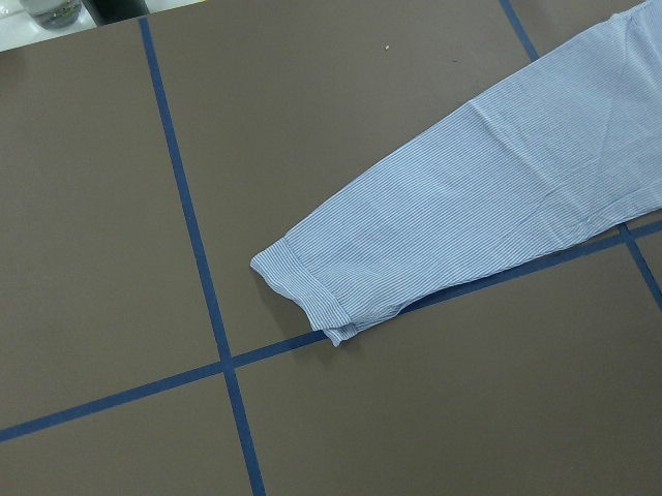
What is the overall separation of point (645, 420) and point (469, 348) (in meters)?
0.162

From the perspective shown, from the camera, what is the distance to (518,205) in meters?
0.474

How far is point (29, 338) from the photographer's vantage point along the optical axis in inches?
16.98

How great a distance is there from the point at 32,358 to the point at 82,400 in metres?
0.061

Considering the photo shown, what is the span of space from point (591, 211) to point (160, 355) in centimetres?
43.1

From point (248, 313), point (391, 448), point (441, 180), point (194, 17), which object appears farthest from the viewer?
point (194, 17)

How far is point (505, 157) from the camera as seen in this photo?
1.605 ft

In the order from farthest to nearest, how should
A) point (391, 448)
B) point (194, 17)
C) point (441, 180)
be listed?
point (194, 17) → point (441, 180) → point (391, 448)

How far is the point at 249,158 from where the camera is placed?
487 millimetres

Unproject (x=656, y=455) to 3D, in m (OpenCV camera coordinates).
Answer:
(0.278, 0.175, 0.408)

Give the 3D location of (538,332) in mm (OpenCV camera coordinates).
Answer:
(189, 74, 439)

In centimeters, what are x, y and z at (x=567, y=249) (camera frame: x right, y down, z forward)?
(22.7, -0.1, 46.3)

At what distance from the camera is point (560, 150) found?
1.615 ft

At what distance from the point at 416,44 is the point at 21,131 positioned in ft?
1.401

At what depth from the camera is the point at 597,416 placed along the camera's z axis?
0.417 m

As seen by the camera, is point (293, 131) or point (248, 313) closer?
point (248, 313)

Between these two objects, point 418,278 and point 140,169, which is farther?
point 140,169

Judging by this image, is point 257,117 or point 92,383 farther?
point 257,117

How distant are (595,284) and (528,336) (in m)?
0.085

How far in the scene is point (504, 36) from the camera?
53.5 centimetres

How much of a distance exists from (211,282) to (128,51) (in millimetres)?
280

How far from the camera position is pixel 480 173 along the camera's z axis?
48.4 cm

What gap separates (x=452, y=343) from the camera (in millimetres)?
435
